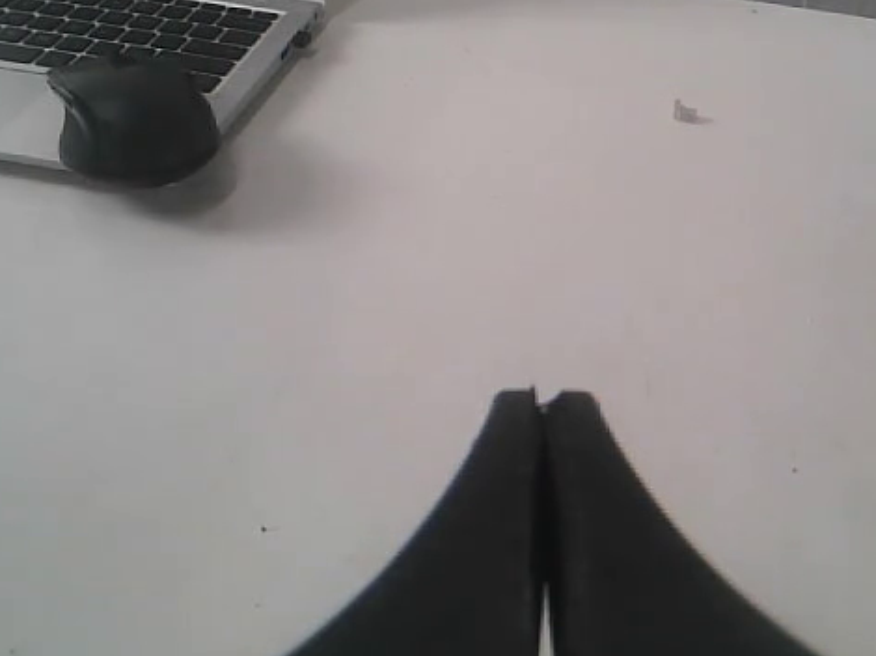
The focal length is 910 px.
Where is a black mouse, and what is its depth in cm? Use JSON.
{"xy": [138, 123], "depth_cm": 40.8}
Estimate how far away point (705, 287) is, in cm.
41.4
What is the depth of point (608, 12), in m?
0.633
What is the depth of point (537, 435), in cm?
10.1
